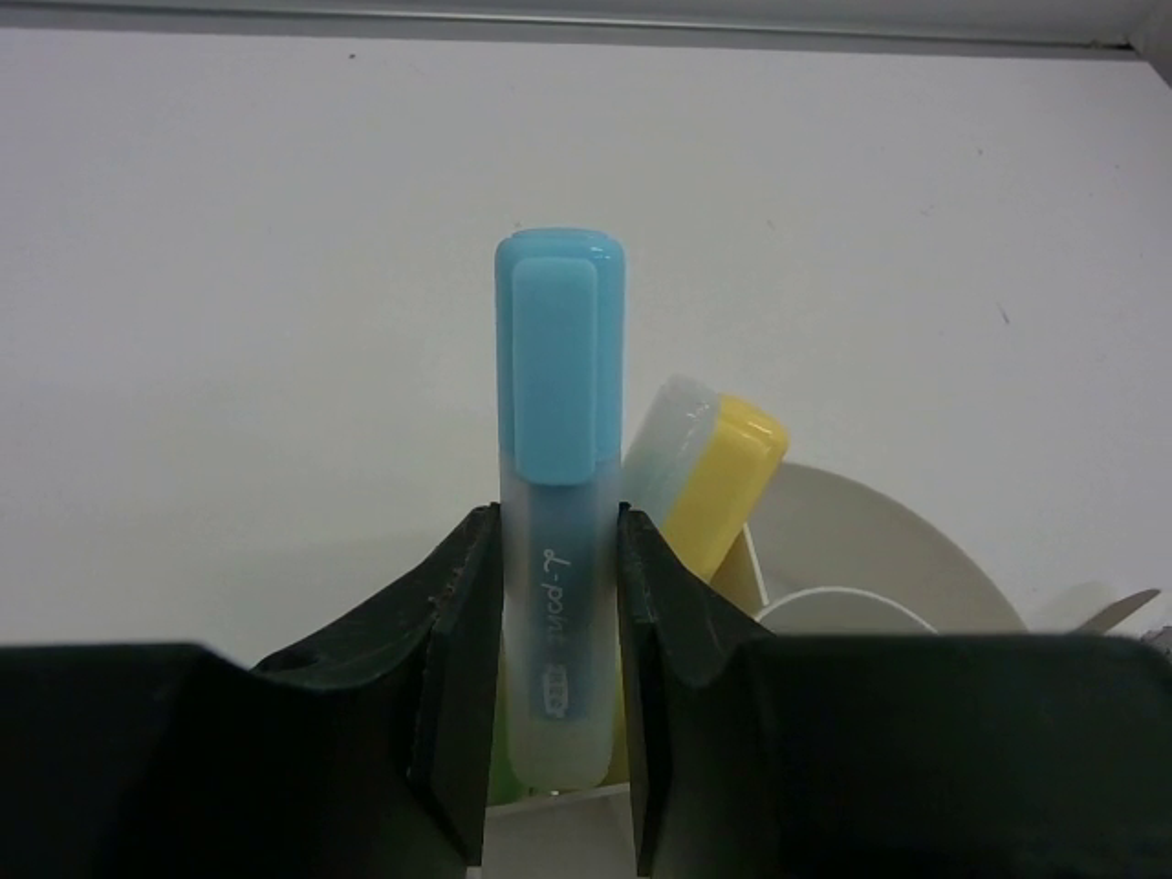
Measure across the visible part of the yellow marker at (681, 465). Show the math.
Real size ≈ 3.2 cm
Edge pixels: (636, 440), (754, 507)
Size in the image = sqrt((754 - 636)^2 + (507 - 440)^2) = 136 px
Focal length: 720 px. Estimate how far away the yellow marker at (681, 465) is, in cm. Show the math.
Distance = focal length * real size / size in the image = 720 * 3.2 / 136 = 16.9 cm
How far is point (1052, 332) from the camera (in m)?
0.38
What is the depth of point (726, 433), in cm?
16.0
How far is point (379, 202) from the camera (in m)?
0.33
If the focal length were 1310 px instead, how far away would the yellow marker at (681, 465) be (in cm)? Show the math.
Distance = focal length * real size / size in the image = 1310 * 3.2 / 136 = 30.8 cm
